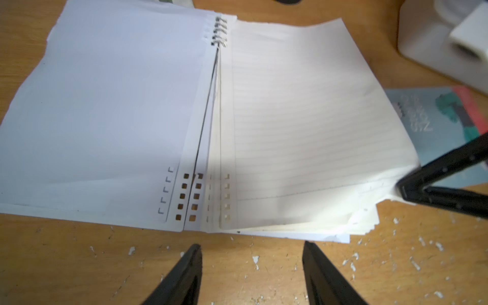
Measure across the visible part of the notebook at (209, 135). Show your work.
Actual size ≈ 27.8 cm
Edges: (200, 230), (222, 14)
Apparent size = √((222 − 200)² + (230 − 14)²) = 217 px
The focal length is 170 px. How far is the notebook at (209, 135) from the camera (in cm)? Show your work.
Depth = focal length × actual size / apparent size = 170 × 27.8 / 217 = 21.8 cm
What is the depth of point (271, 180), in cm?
18.4
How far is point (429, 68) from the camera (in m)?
0.296
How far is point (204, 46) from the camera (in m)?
0.232
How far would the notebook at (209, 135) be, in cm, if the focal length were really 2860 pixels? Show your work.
Depth = focal length × actual size / apparent size = 2860 × 27.8 / 217 = 366.4 cm
